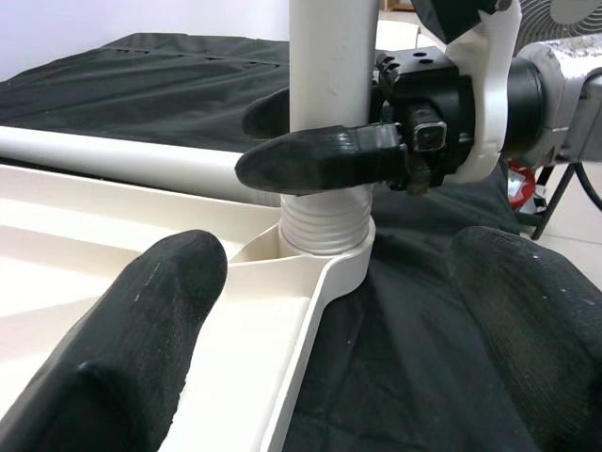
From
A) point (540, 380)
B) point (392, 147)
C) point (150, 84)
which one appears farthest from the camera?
point (150, 84)

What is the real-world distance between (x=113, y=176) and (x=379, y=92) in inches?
8.63

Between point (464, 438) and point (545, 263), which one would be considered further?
point (464, 438)

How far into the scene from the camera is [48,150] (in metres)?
0.305

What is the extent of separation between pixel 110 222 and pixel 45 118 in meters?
0.206

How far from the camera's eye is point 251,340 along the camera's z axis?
18.6 cm

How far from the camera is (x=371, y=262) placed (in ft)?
0.807

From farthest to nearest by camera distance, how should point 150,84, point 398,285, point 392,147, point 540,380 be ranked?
point 150,84
point 398,285
point 392,147
point 540,380

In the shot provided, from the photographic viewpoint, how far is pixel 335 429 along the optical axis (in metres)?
0.163

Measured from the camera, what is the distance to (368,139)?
15.6cm

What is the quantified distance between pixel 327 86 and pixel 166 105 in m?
0.309

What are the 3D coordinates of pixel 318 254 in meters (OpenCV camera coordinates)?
(0.009, 0.020, 0.207)

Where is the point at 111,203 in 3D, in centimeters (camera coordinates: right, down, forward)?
(-13.3, -0.9, 26.1)

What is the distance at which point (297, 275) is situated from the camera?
8.11 inches

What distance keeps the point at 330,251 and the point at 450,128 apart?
87 millimetres

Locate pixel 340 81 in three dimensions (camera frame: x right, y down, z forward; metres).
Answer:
(0.017, -0.059, 0.164)

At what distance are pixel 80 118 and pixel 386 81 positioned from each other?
0.348m

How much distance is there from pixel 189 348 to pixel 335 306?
148 millimetres

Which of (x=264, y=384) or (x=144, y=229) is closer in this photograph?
(x=264, y=384)

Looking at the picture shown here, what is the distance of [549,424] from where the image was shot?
0.210 feet

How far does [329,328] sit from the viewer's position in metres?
0.205

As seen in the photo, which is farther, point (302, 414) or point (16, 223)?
point (16, 223)

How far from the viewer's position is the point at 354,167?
0.517 ft
